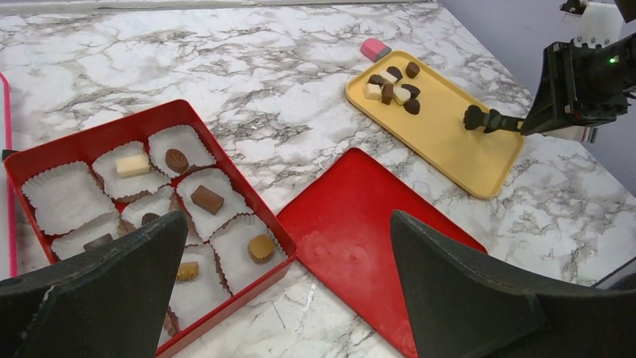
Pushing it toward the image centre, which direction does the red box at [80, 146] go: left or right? right
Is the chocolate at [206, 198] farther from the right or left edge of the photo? right
